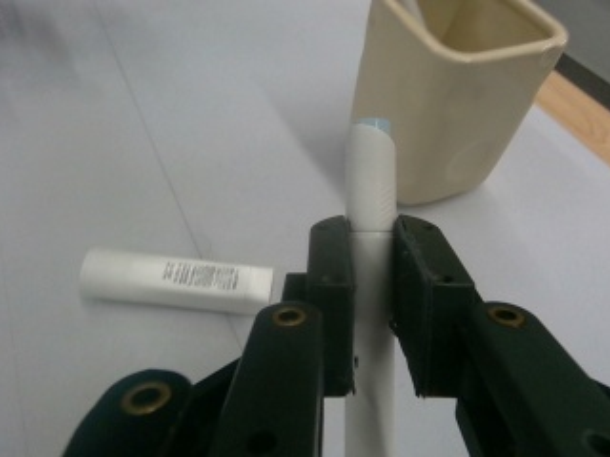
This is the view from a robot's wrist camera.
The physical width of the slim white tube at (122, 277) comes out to 2.2 cm.
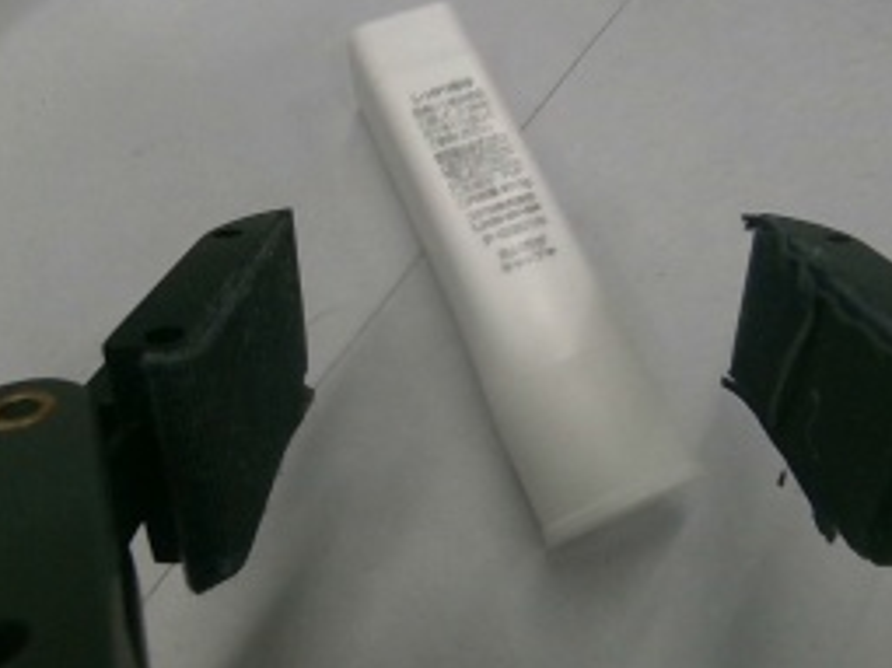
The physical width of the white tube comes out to 2.0 cm.
